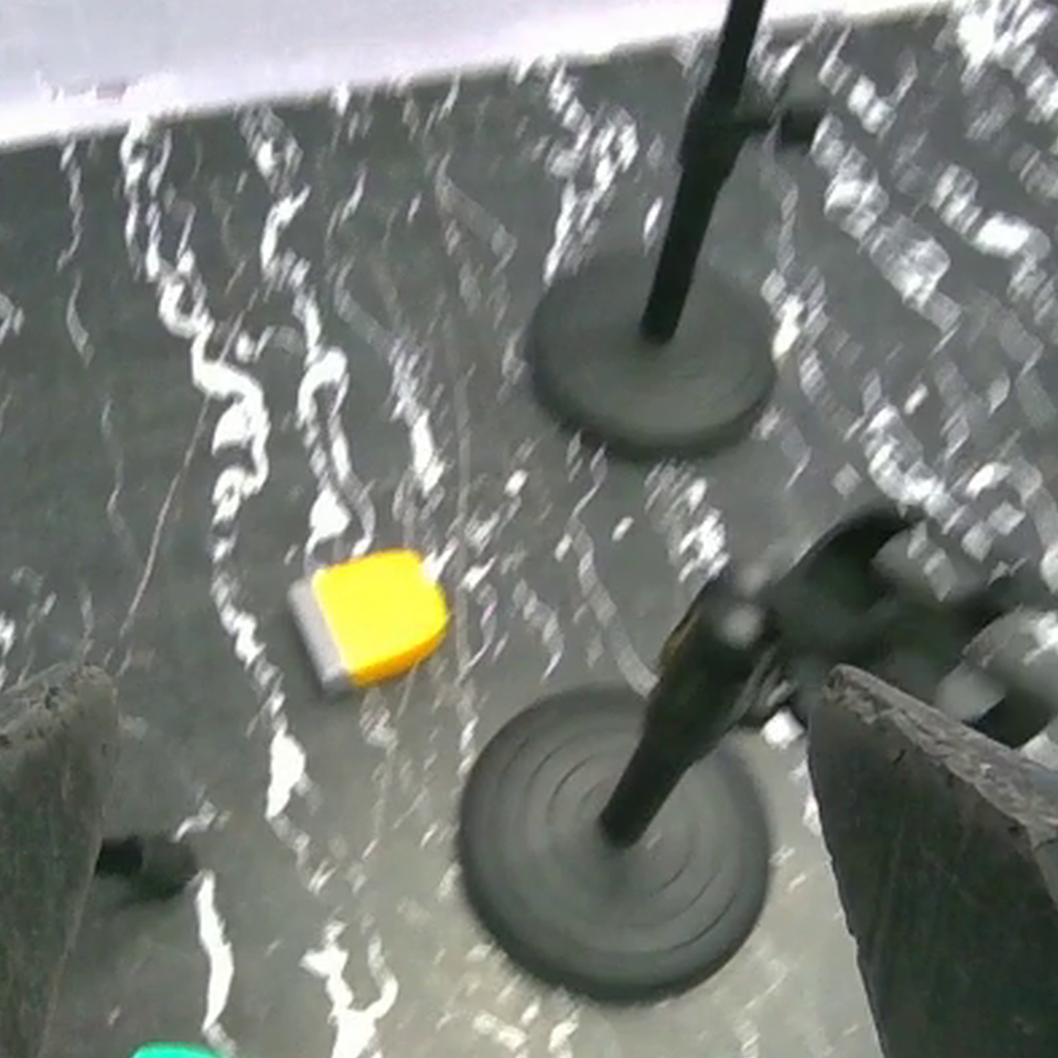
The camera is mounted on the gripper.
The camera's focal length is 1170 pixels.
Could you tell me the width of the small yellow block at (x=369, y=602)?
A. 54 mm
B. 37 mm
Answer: A
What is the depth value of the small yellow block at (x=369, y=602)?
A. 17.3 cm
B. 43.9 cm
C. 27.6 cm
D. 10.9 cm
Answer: B
